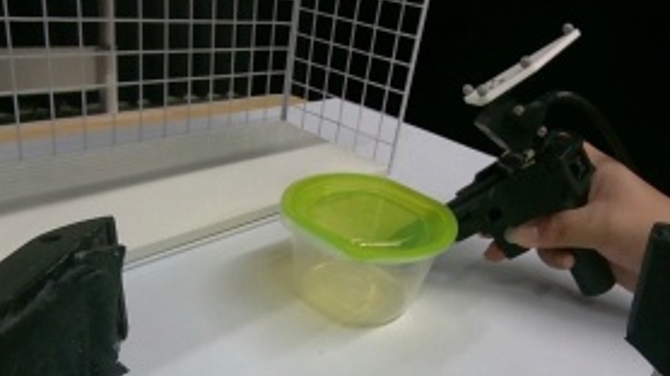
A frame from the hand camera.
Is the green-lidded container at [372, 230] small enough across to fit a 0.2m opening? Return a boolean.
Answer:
true
